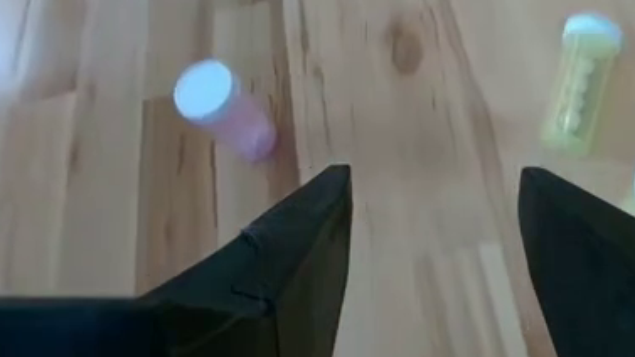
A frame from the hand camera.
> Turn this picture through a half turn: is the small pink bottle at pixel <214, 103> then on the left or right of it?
right
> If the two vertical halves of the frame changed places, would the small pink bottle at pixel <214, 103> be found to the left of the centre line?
no
